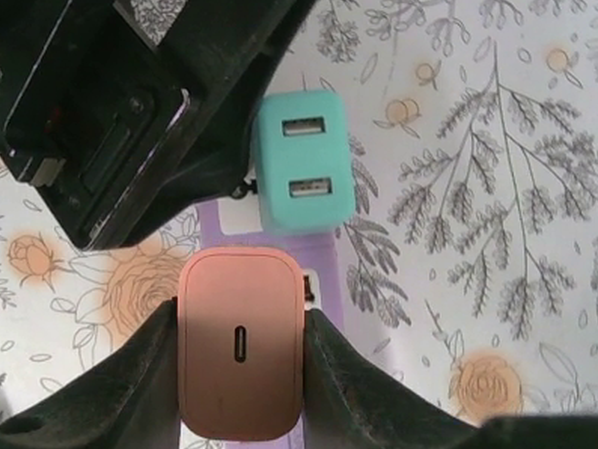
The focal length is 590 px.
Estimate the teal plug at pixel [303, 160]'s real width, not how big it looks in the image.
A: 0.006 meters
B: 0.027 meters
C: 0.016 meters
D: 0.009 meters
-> B
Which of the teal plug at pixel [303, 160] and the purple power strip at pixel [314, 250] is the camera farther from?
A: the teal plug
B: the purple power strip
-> B
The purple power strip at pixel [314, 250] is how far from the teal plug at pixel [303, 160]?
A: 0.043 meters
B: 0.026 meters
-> A
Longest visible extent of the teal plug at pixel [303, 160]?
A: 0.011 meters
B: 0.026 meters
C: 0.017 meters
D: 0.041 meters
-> D
